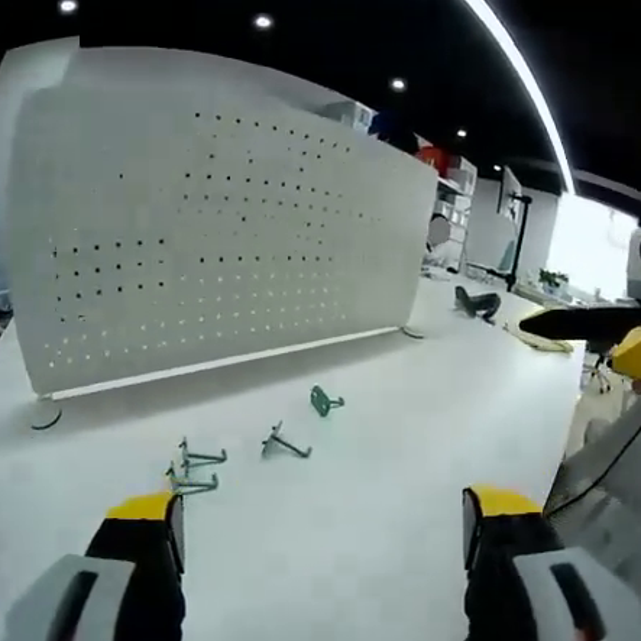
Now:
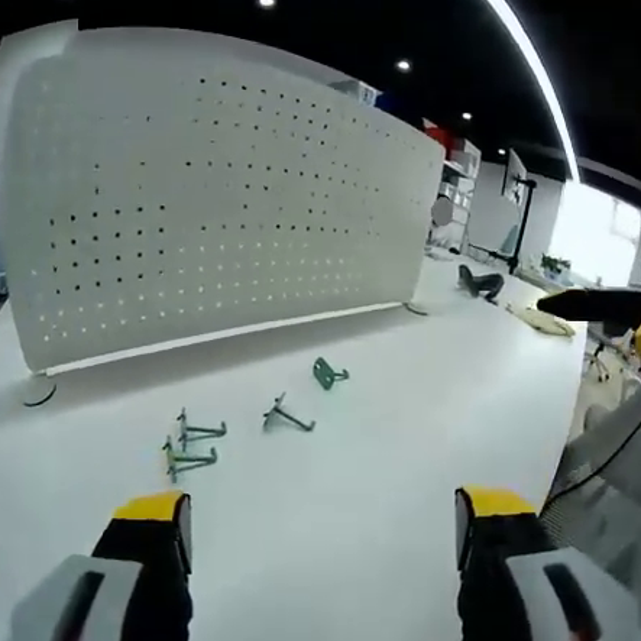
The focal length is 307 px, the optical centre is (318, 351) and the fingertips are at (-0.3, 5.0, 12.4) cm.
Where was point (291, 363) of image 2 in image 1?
[288, 391]
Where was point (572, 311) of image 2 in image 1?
[559, 331]
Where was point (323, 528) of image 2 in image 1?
[319, 550]
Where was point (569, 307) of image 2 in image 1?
[556, 326]
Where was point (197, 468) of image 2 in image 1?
[199, 493]
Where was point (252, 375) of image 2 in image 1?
[251, 403]
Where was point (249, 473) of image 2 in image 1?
[249, 499]
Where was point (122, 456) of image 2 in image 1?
[127, 480]
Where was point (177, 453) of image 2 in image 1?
[180, 479]
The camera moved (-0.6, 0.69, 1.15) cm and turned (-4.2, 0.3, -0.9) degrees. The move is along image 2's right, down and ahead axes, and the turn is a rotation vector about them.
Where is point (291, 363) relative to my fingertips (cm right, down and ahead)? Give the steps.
Same point in image 1: (288, 391)
Lens distortion: small
With the camera's turn undone = (288, 391) rotated by (4.2, -0.3, 0.9) degrees = (286, 368)
Parallax in x = 286 − 291 = -5 px, too small to triangulate
Depth by eye ≈ 38.0 cm
Right of the camera = (x − centre x) × depth / focal length = (291 − 318) × 38.0 / 307 = -3.3 cm
Down from the camera = (y − centre y) × depth / focal length = (363 − 351) × 38.0 / 307 = 1.5 cm
Offset = (right, down, depth) − fingertips = (-3.3, 1.5, 38.0) − (-0.3, 5.0, 12.4) = (-3.0, -3.5, 25.6) cm
Between the fingers? no
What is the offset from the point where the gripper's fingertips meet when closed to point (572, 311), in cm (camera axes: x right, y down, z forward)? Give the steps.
Same point in image 1: (559, 331)
Lens distortion: too large to triangulate
Depth by eye ≈ 17.6 cm
Right of the camera ≈ 19.7 cm
Down from the camera ≈ -3.1 cm
Offset = (right, down, depth) − fingertips = (19.7, -3.1, 17.6) − (-0.3, 5.0, 12.4) = (20.0, -8.1, 5.2) cm
Between the fingers? no
